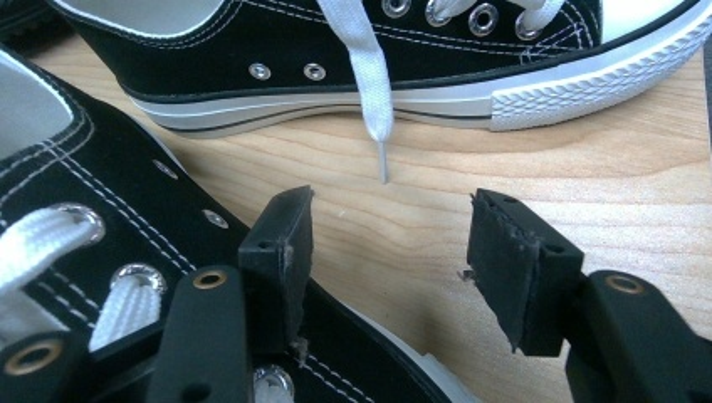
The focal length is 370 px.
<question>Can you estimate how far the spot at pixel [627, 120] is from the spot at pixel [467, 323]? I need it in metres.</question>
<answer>0.111 m.</answer>
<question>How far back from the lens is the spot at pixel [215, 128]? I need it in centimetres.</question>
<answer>17.6 cm.</answer>
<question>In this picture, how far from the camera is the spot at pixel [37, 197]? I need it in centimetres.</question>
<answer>8.6 cm.</answer>
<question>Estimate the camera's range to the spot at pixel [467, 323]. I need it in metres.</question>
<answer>0.125 m.</answer>
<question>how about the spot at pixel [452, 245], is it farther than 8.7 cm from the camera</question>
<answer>Yes.</answer>
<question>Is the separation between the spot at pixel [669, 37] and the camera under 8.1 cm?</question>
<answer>No.</answer>
